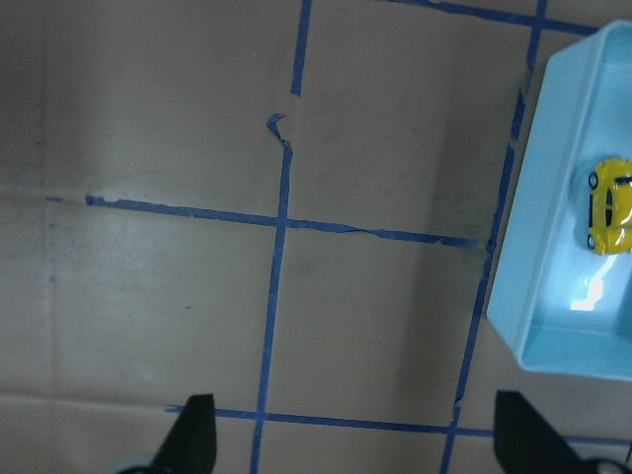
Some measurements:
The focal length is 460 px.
How far back from the lens is pixel 28,346? (in m) Return JSON.
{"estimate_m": 0.508}
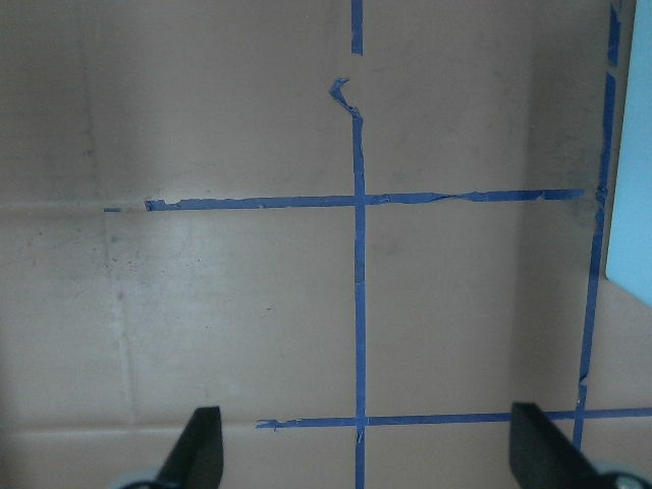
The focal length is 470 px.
How far back from the lens is pixel 471,172? (in m) Return JSON.
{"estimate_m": 0.452}
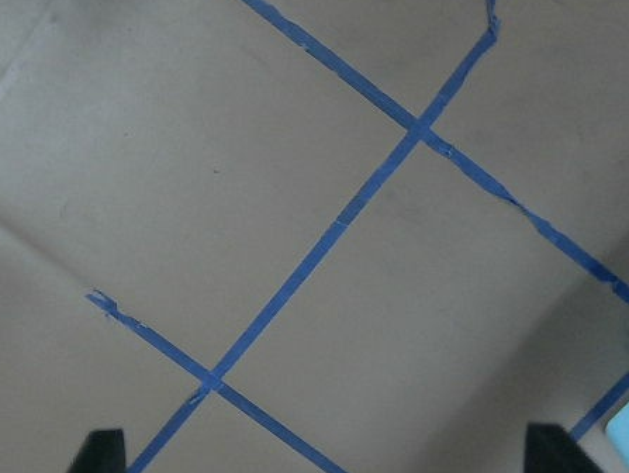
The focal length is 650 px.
How far back from the lens is pixel 79,231? (in m) Return JSON.
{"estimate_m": 0.461}
